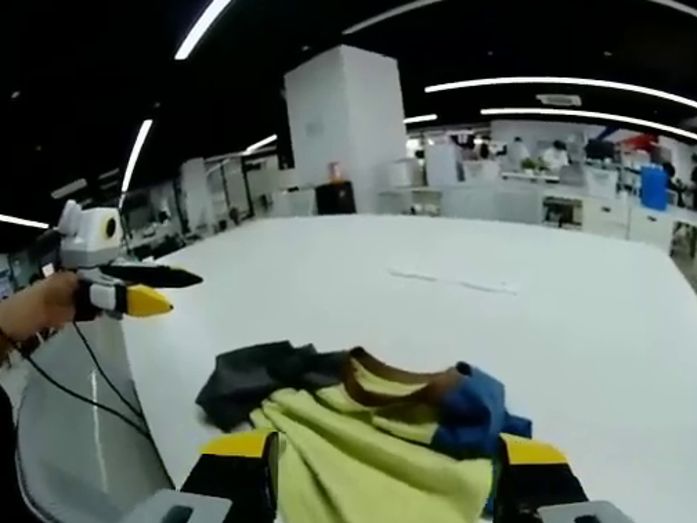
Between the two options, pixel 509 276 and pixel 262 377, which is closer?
pixel 262 377

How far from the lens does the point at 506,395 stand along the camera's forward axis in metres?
0.26

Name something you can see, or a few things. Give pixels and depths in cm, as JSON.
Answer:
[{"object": "garment", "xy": [371, 478], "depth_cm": 20.1}]

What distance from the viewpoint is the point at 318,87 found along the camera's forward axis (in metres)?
3.05

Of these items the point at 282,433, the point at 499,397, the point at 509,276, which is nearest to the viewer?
the point at 499,397

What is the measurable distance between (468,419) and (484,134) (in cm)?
600.7

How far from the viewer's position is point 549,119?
4155mm

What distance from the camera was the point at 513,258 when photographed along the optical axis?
2.051 ft

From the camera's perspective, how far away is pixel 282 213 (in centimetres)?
207.2

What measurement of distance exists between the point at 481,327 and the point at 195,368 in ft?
1.48

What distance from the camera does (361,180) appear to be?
3137 mm

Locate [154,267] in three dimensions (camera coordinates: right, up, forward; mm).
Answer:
(-218, 1, 277)

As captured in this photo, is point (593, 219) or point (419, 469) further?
point (593, 219)

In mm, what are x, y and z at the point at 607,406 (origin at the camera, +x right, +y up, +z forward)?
(266, -141, 186)

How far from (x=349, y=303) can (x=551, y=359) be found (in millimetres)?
351

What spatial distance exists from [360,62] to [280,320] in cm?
340.5

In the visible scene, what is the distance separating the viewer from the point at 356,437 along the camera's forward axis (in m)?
0.24

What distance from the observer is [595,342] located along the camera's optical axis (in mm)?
279
